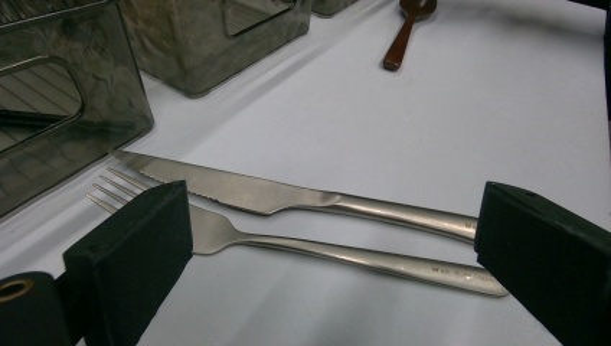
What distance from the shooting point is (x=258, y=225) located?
159mm

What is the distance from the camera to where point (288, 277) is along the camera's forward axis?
142mm

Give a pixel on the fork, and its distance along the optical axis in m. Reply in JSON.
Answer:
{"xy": [288, 245], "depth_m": 0.151}

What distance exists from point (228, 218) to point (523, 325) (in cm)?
14.5

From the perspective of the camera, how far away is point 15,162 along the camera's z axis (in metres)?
0.139

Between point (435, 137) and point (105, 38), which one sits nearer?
point (105, 38)

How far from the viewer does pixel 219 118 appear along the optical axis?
20.9 centimetres

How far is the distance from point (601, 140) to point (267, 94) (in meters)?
0.254

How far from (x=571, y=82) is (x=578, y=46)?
92 mm

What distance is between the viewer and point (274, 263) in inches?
5.76

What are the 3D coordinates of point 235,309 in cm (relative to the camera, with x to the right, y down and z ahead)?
(-2.9, 5.7, 13.1)

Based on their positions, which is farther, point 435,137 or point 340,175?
point 435,137

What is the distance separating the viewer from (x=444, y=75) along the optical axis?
10.80 inches

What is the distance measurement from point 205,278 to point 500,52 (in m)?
0.342

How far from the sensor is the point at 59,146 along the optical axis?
15.3cm

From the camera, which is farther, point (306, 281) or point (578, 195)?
point (578, 195)

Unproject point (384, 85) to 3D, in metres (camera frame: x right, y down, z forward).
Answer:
(0.064, -0.071, 0.254)

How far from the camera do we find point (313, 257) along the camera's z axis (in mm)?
150
